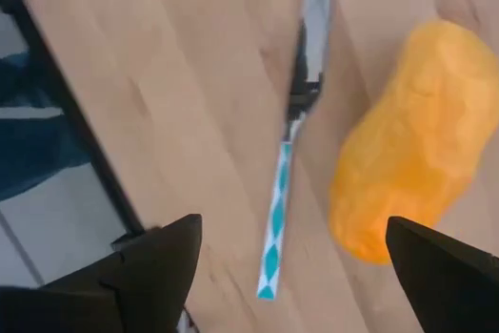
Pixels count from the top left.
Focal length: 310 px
[request] How wide is the yellow-orange oblong fruit located at <416, 143> where the fingers would close on it? No need to be exact.
[reply] 55 millimeters.
[request] length the yellow-orange oblong fruit located at <416, 143> please
No need to be exact.
[reply] 109 millimeters.
[request] From the yellow-orange oblong fruit located at <416, 143>, how far is the slim knife located at <288, 163>? No need to be exact.
[reply] 82 millimeters.
[request] Along the viewing direction, how far away is the slim knife located at <288, 163>? No need to be exact.
[reply] 195 millimeters.
